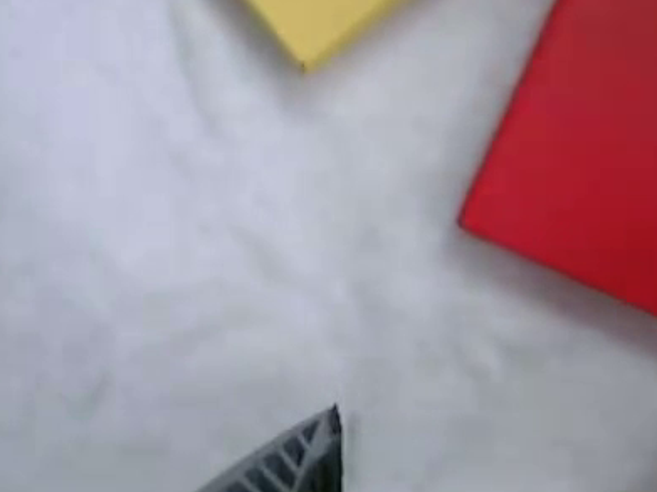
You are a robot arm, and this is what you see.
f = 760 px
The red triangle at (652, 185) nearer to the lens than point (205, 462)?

Yes.

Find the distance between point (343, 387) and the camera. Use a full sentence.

Relative to the camera, point (343, 387) sits at a depth of 134mm.

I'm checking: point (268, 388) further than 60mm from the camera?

Yes.

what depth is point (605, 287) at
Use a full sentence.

Measured from the camera, point (605, 287) is 118mm away.

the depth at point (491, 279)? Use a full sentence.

The distance from the camera to point (491, 279) is 129mm.

